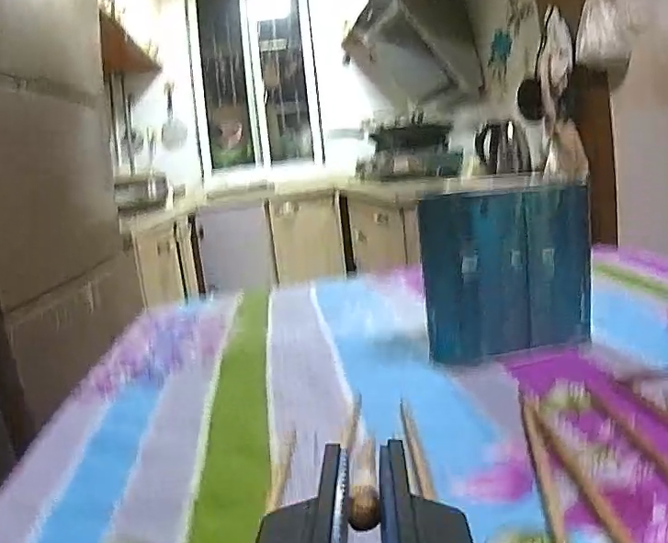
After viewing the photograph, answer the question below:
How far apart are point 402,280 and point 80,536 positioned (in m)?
0.609

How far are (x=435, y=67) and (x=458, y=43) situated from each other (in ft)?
0.650

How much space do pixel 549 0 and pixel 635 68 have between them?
34.6cm

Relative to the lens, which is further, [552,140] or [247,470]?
[552,140]

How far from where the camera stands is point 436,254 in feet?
1.402

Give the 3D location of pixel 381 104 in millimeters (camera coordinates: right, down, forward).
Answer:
(292, -1062, 3464)

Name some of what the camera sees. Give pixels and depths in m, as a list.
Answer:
- blue box (505,281): 0.418 m
- striped tablecloth (216,456): 0.358 m

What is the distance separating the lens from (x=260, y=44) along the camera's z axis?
3456 mm

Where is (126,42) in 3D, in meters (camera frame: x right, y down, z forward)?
(-1.015, -1.133, 2.475)

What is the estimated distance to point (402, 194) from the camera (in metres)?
1.712

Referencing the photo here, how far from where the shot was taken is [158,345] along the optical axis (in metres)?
0.652

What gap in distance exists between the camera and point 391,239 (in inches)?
74.58

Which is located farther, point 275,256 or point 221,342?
point 275,256

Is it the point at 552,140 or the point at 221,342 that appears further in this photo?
the point at 552,140

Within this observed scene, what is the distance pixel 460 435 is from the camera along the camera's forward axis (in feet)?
1.132

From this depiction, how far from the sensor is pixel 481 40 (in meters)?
2.173

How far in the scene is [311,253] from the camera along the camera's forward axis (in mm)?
3102

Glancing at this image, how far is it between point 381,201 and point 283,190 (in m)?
1.298
